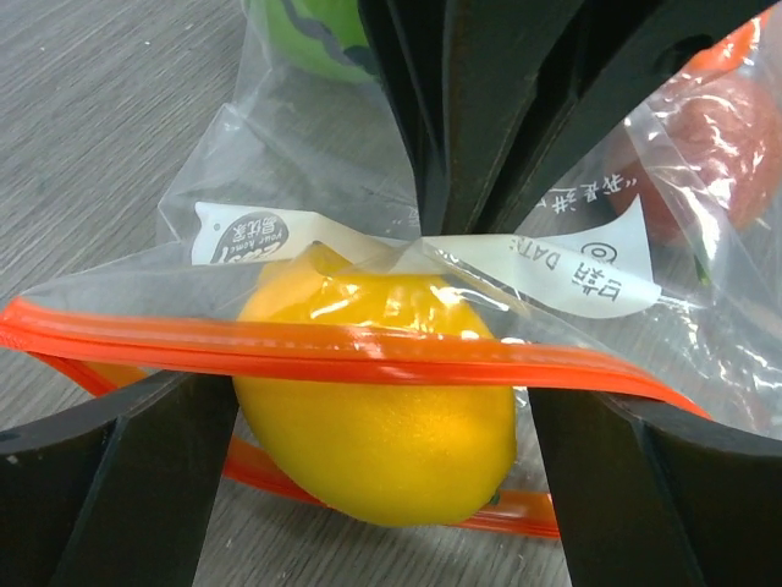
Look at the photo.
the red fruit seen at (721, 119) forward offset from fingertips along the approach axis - 75 mm
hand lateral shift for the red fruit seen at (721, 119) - 120 mm right
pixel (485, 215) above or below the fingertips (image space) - above
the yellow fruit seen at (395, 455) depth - 103 mm
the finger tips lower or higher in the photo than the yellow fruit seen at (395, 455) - higher
